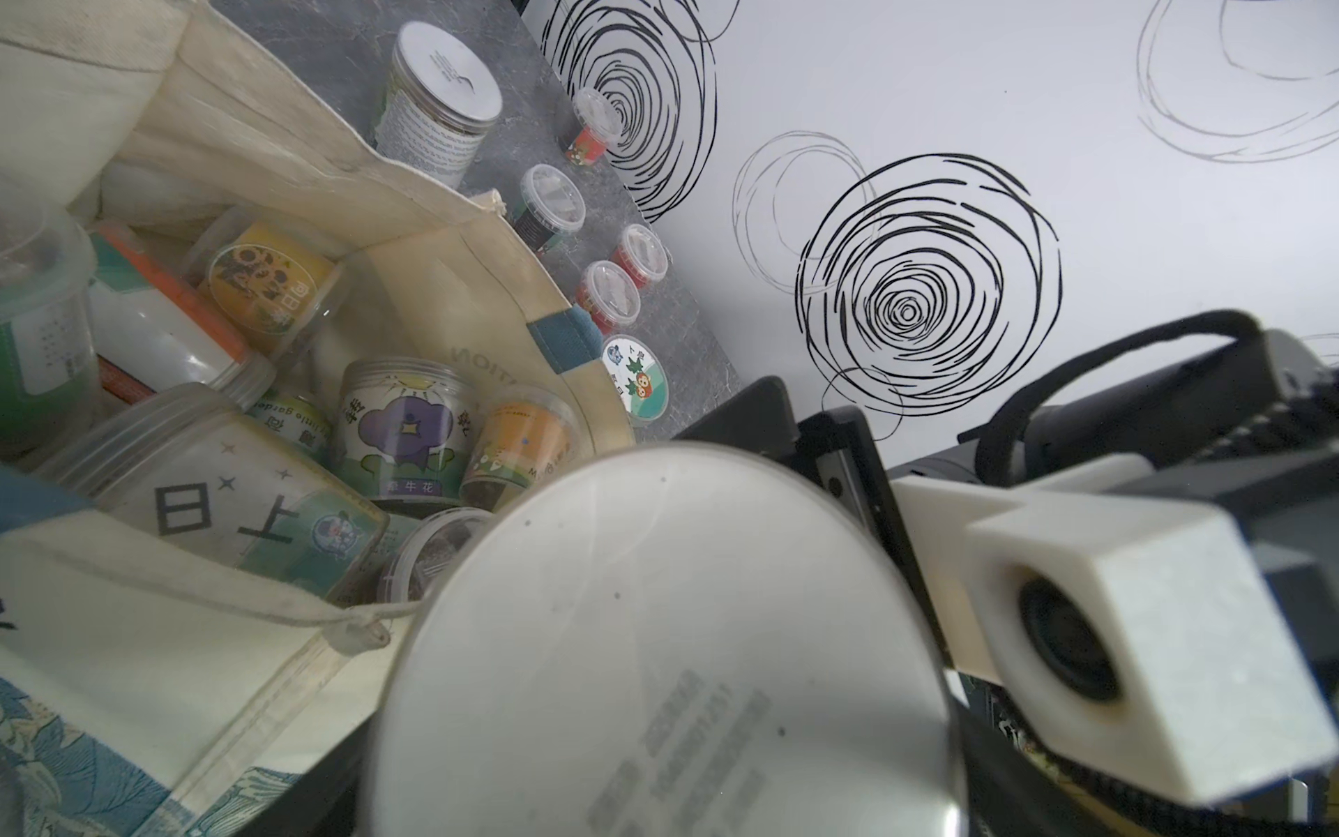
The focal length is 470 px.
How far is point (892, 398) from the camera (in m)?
0.689
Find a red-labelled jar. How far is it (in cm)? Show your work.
Pixel: (607, 291)
Edge pixels: (586, 270), (632, 322)
Apparent size = sqrt((632 - 586)**2 + (322 - 270)**2) = 69 px
True size ~ 6.7 cm
Distance from the camera = focal length * true size / apparent size = 470 * 6.7 / 69 = 45.6 cm
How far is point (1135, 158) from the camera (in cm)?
47.4
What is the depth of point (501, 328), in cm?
29.1
